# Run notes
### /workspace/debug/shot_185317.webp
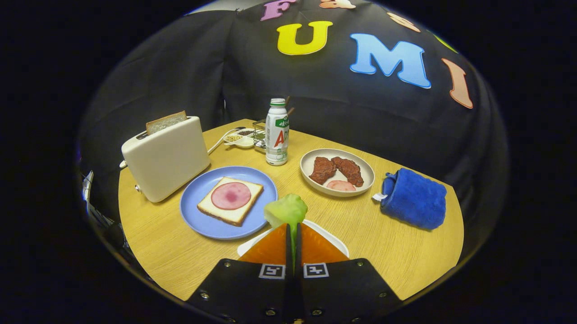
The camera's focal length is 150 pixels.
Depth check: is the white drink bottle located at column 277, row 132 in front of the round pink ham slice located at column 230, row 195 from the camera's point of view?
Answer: No.
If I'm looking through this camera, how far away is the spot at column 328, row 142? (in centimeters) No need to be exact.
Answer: 59 cm.
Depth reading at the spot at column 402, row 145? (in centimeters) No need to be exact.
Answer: 48 cm.
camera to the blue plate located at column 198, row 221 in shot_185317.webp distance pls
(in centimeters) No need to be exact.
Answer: 21 cm.
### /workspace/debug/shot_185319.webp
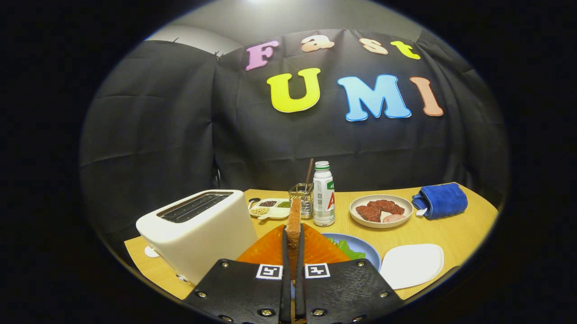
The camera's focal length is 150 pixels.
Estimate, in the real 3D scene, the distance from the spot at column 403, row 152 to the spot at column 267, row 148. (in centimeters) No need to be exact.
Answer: 71 cm.
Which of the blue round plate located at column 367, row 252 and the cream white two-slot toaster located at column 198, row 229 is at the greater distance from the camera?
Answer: The blue round plate.
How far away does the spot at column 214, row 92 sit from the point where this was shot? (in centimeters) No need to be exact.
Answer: 80 cm.
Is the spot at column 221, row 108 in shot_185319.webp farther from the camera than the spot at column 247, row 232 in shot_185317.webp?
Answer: Yes.
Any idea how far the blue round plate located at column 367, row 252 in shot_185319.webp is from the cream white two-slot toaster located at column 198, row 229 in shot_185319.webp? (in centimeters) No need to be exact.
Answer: 29 cm.
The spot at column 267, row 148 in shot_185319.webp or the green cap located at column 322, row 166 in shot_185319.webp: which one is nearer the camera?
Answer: The green cap located at column 322, row 166 in shot_185319.webp.
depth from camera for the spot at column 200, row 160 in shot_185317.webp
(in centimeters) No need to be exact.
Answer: 33 cm.
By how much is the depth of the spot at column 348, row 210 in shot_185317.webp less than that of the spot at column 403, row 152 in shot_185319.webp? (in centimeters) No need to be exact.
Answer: 28 cm.
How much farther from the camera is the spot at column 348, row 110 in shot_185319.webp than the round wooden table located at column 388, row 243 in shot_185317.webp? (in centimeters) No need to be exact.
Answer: 43 cm.
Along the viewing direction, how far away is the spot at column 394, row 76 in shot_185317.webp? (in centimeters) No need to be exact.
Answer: 35 cm.
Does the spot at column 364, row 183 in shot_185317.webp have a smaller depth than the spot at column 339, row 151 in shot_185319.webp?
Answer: Yes.
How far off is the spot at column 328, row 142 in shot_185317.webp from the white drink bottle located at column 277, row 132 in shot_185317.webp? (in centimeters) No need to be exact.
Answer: 30 cm.
